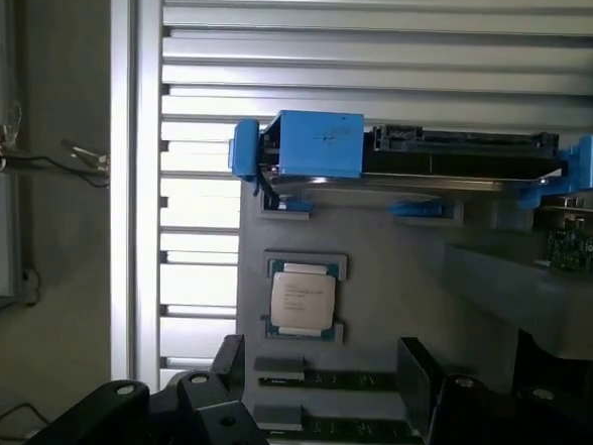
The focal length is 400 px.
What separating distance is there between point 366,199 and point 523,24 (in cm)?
16.3

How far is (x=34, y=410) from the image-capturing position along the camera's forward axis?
1.13m

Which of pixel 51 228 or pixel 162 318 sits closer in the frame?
pixel 162 318

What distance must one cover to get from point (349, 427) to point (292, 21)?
0.944 feet

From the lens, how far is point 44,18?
1062 millimetres

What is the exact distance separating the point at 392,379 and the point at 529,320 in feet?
0.45

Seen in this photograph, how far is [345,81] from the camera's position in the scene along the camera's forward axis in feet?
0.93

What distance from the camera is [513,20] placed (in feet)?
0.92

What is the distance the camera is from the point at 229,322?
11.35 inches

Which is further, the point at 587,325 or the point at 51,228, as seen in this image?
the point at 51,228

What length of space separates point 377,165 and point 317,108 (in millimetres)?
166

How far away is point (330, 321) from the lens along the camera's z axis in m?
0.27

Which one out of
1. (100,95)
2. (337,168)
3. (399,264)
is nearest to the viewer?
(337,168)

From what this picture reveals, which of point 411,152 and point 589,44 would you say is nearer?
point 411,152

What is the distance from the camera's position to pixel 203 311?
11.39 inches

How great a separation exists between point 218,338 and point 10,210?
1.00 metres

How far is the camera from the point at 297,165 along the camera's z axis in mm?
123

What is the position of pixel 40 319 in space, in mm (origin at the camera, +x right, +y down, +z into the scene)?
(-739, 280, 1113)

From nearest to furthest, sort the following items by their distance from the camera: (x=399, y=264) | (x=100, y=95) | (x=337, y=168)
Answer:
(x=337, y=168) < (x=399, y=264) < (x=100, y=95)

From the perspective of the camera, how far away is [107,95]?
106.3 centimetres

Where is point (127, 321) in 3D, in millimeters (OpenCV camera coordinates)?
(-124, 73, 286)

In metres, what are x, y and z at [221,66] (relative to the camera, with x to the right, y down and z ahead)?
(-0.053, -0.111, 0.282)

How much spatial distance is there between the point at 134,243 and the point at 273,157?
19.8 centimetres
